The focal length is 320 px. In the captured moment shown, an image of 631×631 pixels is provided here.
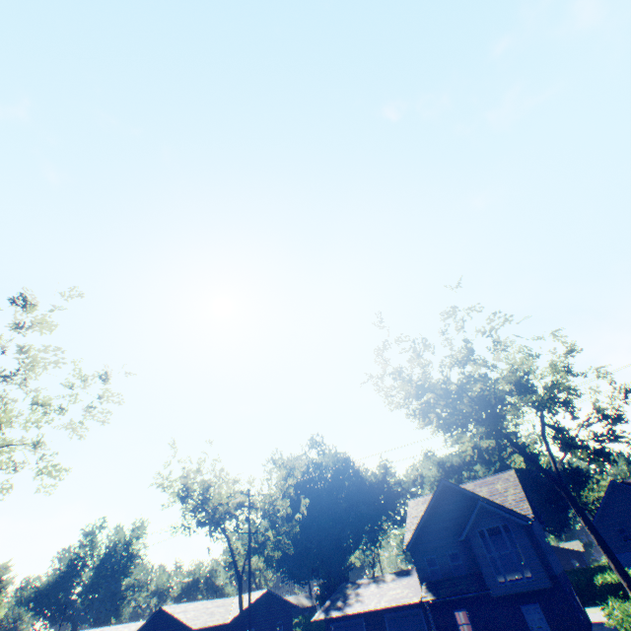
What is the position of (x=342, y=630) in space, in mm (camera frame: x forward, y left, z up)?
(28172, -2421, -28128)

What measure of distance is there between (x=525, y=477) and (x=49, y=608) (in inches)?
4515

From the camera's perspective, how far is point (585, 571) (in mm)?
56281

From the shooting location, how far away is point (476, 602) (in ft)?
79.1

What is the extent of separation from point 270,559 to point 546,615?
2252 cm

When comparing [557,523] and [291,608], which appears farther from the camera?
[557,523]

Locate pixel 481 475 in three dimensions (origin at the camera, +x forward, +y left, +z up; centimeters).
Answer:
(5669, -2985, -2879)

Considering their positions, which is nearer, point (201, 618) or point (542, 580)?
point (542, 580)

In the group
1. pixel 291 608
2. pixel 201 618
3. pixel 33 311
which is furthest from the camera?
pixel 291 608

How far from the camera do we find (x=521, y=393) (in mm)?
18375

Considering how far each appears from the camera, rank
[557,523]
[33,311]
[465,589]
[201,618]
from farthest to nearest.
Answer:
[557,523] > [201,618] > [465,589] > [33,311]

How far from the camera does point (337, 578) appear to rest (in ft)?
169

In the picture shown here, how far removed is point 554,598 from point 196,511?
3233 cm

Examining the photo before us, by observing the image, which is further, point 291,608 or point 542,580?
point 291,608

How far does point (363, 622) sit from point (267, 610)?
1687cm

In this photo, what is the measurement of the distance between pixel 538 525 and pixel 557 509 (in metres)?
32.1

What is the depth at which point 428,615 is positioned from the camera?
25328 mm

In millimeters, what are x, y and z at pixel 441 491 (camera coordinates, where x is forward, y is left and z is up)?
(29031, -11567, -16194)

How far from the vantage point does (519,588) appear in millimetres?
22422

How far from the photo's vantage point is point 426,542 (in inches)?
1093

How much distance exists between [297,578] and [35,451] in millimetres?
46853

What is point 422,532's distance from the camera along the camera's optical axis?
92.8ft

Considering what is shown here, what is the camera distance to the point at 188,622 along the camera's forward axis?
102 ft
